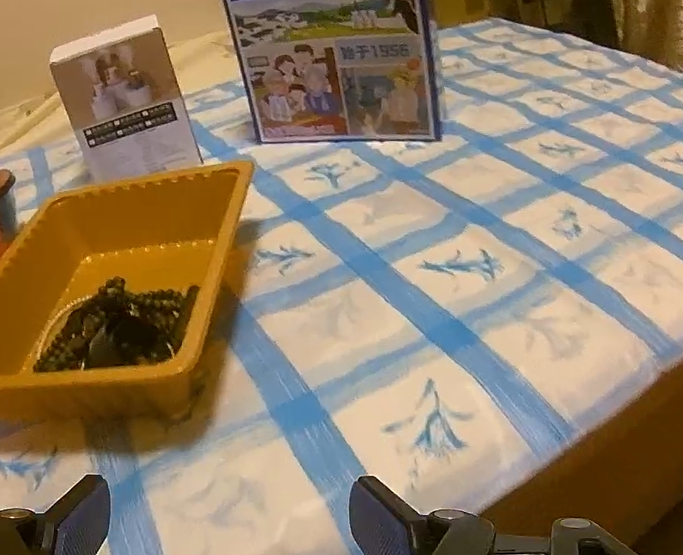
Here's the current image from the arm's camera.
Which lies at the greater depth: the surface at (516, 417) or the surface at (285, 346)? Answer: The surface at (285, 346) is further away.
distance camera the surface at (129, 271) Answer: Maybe 0.507 m.
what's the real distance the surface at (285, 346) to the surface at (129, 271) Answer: Estimated: 0.200 m.
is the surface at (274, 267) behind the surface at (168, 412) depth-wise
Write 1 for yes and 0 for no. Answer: 1
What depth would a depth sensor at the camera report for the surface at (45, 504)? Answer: 0.295 m.
